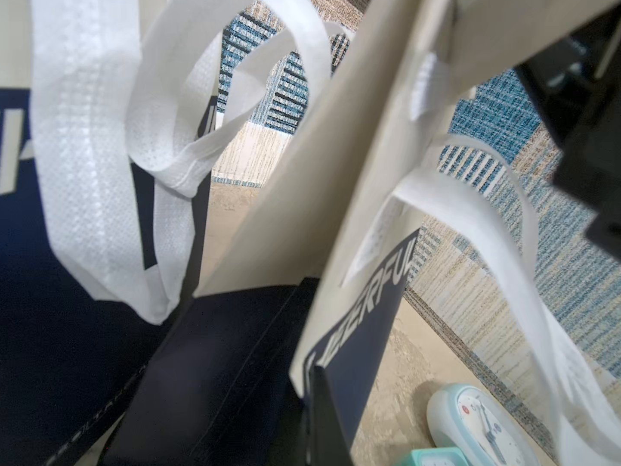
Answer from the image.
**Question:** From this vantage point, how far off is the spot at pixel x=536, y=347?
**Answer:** 7.6 cm

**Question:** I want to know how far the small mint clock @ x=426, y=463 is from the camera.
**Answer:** 23.6 cm

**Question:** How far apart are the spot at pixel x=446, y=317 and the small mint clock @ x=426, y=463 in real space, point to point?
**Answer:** 33.1 cm

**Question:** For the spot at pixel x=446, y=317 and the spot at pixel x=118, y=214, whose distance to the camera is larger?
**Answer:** The spot at pixel x=446, y=317

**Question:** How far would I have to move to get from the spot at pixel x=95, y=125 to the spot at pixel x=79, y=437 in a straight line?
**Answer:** 15.8 cm

